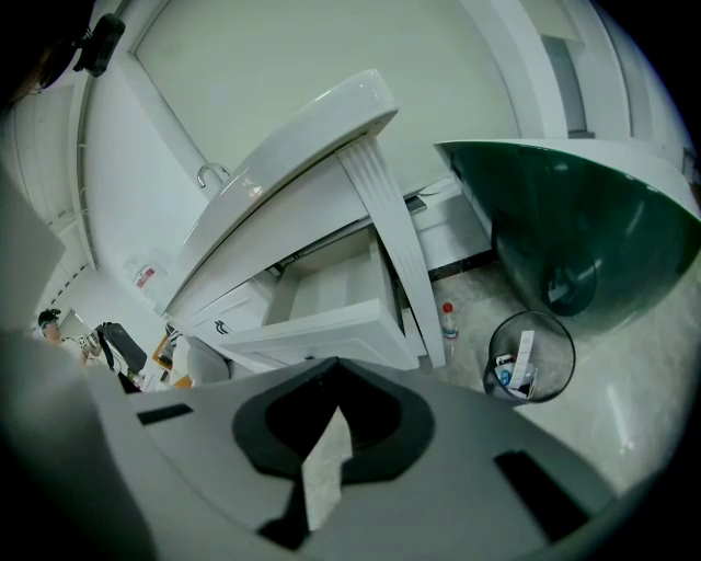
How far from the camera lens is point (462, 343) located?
549 mm

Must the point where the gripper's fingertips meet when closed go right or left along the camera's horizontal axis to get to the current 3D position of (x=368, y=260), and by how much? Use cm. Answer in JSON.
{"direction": "right", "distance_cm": 5.7}

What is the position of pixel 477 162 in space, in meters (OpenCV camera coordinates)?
(0.214, -0.192, 0.192)

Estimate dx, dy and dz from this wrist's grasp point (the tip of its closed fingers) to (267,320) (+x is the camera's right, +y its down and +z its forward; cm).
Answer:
(-15.1, 2.8, 20.9)

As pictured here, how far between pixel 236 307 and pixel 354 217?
38.7cm

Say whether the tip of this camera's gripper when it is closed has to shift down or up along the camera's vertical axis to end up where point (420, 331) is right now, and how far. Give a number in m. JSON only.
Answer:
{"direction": "down", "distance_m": 0.079}

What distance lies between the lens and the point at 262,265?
0.29 metres

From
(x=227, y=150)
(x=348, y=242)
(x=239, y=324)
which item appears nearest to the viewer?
(x=348, y=242)

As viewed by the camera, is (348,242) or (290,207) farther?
(348,242)

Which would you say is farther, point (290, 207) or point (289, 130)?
point (290, 207)

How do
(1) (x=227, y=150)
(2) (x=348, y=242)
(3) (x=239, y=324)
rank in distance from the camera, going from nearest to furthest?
(2) (x=348, y=242)
(3) (x=239, y=324)
(1) (x=227, y=150)

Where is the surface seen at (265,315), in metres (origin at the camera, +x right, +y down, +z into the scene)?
(-0.166, 0.072, 0.322)

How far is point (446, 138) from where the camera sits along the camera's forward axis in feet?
1.70

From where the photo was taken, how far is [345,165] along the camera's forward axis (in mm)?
174

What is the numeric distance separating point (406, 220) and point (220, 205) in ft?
0.83

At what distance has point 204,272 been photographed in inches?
12.55

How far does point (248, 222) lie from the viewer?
23.5cm

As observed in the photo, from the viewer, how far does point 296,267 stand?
16.23 inches

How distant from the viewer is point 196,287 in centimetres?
36.2

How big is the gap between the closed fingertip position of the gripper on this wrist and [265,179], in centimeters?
19.0

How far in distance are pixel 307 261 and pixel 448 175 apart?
749 mm

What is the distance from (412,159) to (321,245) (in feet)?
2.01

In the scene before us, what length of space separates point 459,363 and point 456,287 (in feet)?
1.20

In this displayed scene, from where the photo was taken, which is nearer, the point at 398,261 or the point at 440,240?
the point at 398,261

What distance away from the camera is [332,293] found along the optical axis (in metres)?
0.35

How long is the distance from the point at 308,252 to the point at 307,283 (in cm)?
7.7

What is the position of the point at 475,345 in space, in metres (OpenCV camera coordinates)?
(0.501, 0.250, 0.513)
